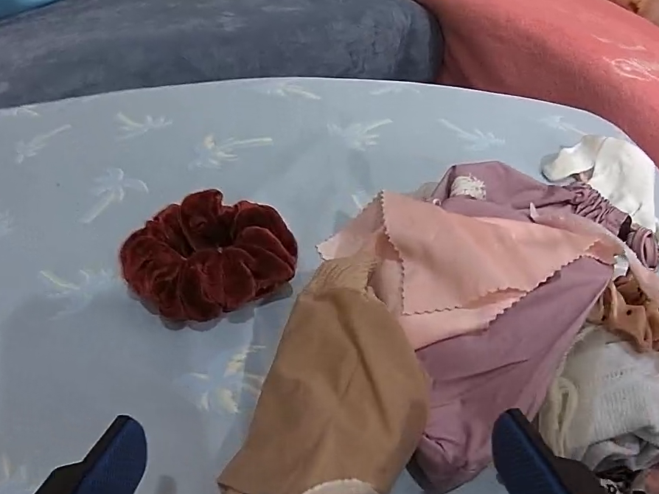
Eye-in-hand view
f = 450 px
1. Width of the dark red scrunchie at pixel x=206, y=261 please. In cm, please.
I'd say 7.9 centimetres.
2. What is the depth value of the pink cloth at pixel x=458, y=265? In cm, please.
I'd say 16.6 centimetres.
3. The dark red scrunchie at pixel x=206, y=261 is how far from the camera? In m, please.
Its depth is about 0.187 metres.
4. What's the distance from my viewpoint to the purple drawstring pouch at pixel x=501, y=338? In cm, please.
Looks like 14.9 centimetres.
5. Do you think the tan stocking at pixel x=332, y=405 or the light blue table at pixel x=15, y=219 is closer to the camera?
The tan stocking, it seems.
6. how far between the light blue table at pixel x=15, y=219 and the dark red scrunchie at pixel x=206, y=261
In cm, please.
Straight line: 15.8 centimetres.
